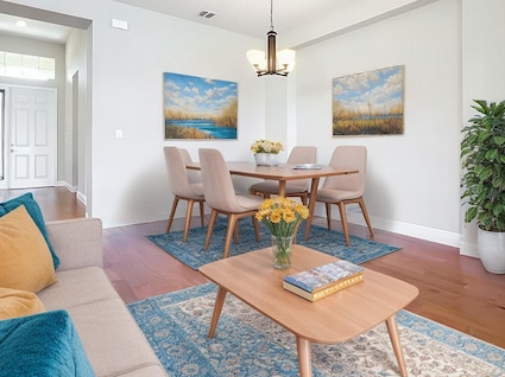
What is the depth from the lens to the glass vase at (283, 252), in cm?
167.1
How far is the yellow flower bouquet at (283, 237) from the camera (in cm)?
163.3
